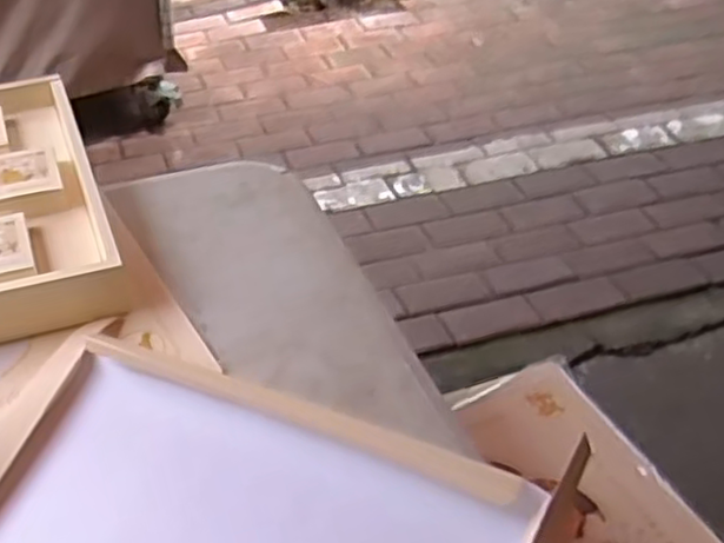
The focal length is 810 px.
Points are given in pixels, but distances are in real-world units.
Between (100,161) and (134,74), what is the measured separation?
10.77 inches

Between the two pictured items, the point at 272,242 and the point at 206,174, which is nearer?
the point at 272,242

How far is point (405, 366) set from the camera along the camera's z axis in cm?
68.9

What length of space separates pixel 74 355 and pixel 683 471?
56.54 inches

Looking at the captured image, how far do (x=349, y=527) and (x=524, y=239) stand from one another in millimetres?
1661

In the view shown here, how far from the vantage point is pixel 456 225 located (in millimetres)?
2165

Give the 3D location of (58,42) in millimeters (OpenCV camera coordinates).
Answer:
(-829, -628, 2145)

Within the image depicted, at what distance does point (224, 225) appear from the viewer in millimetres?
817

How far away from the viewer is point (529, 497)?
1.876 feet

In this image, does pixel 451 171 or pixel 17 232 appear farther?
pixel 451 171

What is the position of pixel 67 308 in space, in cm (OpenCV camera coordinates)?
(-26.3, 3.2, 69.4)

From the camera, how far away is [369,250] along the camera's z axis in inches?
82.88

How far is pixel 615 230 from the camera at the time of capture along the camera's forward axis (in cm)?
223.2

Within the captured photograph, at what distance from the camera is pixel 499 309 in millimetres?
1889

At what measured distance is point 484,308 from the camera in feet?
6.205

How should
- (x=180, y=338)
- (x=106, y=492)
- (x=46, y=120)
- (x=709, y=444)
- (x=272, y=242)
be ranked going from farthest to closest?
(x=709, y=444)
(x=46, y=120)
(x=272, y=242)
(x=180, y=338)
(x=106, y=492)

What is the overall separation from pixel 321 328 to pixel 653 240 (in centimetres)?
159.9

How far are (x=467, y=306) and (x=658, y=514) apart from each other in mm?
1048

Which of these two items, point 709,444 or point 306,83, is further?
point 306,83

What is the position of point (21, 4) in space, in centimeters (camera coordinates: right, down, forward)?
(-90.8, -71.8, 208.8)

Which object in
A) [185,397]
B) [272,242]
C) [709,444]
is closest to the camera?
[185,397]

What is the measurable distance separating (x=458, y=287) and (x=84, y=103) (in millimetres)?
1269

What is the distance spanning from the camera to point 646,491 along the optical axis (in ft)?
2.908
